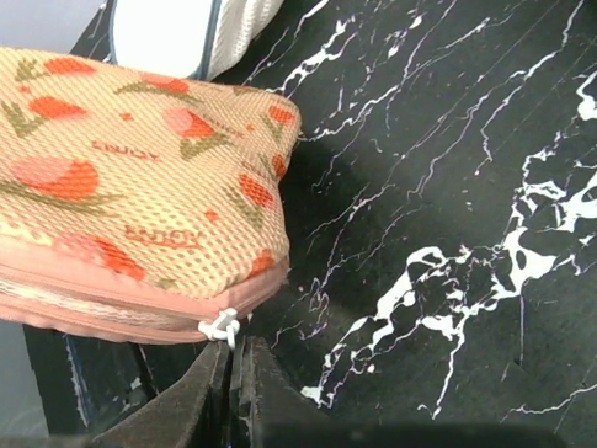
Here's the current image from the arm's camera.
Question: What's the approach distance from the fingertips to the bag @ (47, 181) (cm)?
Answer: 4.5 cm.

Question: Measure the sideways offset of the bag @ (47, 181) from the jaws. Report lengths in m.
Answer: Approximately 0.056 m left.

